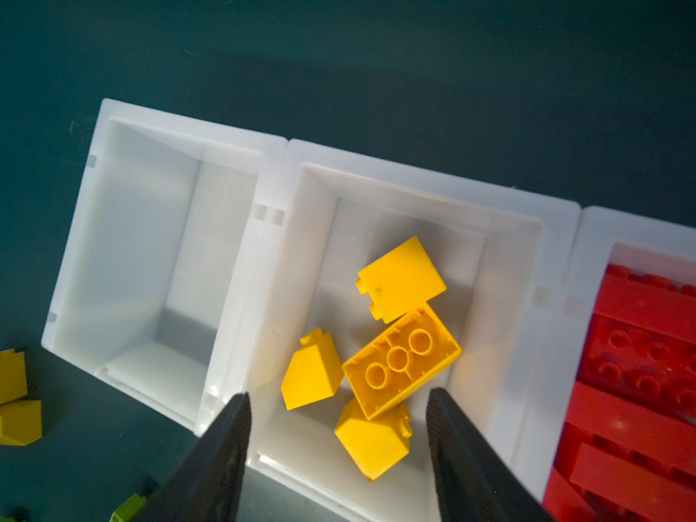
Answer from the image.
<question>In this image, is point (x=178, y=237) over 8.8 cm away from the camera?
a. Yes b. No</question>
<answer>a</answer>
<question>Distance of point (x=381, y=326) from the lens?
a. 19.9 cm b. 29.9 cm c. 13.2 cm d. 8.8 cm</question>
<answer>a</answer>
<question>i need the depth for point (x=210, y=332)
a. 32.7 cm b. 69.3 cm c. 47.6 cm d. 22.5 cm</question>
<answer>d</answer>
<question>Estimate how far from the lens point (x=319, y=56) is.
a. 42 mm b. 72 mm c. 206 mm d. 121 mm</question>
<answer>c</answer>
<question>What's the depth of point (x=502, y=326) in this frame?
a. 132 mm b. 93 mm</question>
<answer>a</answer>
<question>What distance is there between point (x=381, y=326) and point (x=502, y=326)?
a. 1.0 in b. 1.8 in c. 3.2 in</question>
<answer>c</answer>
